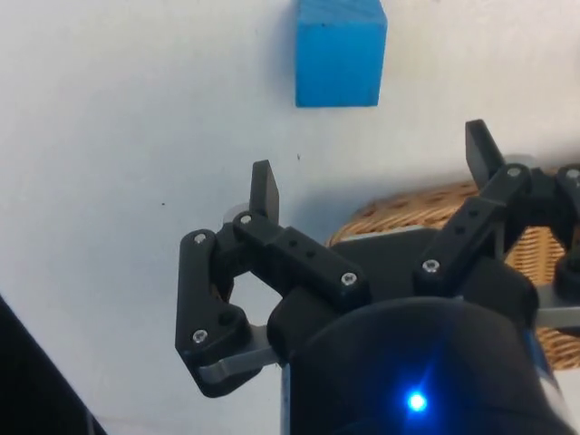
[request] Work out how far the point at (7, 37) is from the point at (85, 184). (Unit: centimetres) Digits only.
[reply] 11.4
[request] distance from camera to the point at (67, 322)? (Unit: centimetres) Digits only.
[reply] 51.9
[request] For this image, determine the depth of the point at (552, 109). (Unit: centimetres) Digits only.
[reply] 38.0
